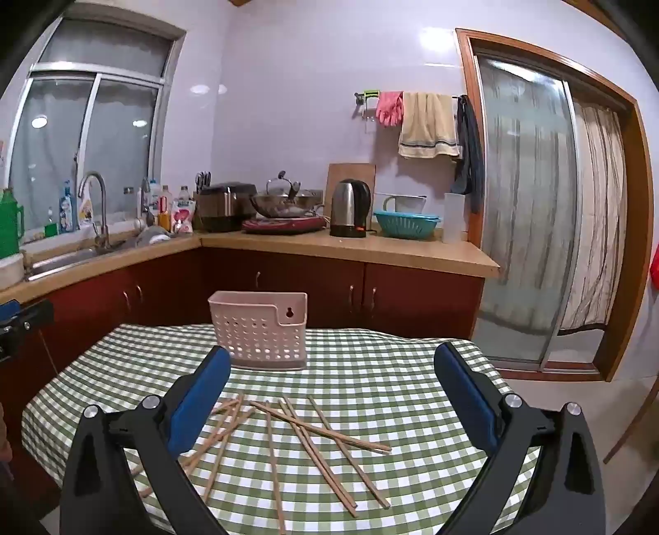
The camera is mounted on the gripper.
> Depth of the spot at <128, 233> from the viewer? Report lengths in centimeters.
105 cm.
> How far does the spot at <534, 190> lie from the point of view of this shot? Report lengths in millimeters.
1099 mm.
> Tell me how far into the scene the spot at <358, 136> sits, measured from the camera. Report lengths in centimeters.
119 cm.
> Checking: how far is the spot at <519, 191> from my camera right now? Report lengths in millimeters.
1146 mm.
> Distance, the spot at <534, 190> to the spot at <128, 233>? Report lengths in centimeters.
237 cm.
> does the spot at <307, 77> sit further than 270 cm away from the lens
No.
